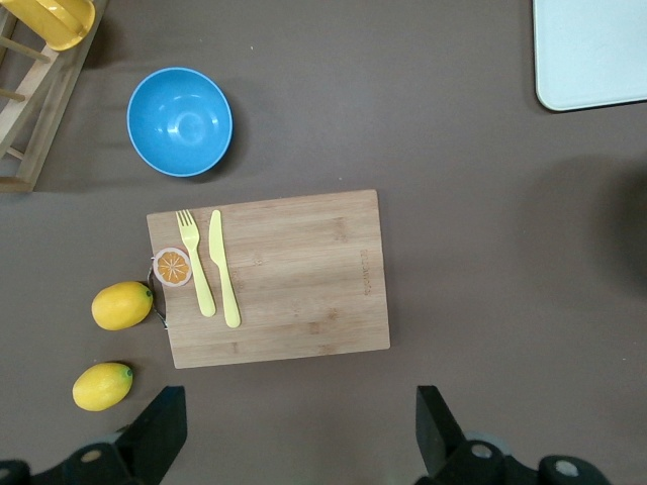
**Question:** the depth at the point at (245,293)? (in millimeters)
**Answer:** Roughly 577 mm.

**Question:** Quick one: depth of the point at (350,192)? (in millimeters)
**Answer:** Roughly 554 mm.

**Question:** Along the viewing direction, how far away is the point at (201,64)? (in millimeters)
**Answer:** Roughly 537 mm.

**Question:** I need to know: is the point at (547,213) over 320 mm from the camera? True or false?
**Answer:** True.

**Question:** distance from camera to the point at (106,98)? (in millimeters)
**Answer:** Roughly 544 mm.

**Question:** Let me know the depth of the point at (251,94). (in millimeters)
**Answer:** Roughly 543 mm.

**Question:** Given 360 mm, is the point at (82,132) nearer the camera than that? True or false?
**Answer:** False.

